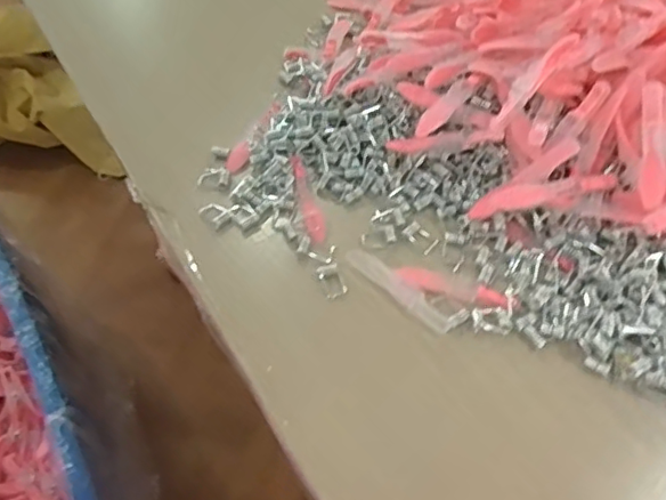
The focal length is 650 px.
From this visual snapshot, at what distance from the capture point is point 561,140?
1.389ft

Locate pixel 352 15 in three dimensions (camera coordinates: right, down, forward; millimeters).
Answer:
(18, -216, 600)

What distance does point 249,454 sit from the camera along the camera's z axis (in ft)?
3.62

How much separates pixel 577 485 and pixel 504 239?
0.511ft

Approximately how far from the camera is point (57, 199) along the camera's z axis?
4.567 ft

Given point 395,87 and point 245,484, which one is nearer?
point 395,87

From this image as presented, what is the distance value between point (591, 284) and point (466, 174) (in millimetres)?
112

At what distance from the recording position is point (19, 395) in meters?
0.80

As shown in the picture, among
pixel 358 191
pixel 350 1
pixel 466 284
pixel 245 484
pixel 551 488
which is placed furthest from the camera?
pixel 245 484

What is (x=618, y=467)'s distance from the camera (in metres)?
0.36

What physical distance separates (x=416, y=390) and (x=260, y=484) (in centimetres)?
78.4

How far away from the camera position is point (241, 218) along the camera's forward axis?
0.46 metres

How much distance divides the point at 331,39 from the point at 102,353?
2.831 feet

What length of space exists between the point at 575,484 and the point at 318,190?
0.818 ft

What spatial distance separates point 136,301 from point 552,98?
1052mm

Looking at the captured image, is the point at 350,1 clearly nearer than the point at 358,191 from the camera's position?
No

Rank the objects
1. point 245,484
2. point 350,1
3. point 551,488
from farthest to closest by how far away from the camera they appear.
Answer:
point 245,484 → point 350,1 → point 551,488

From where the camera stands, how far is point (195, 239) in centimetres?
46.3

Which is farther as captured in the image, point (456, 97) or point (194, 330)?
point (194, 330)

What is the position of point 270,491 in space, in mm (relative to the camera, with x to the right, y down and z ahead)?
(-104, 404, 1084)

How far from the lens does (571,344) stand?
39.0 centimetres

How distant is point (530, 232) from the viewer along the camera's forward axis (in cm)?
43.6

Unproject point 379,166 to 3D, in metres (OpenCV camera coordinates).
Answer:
(0.034, -0.061, 0.477)
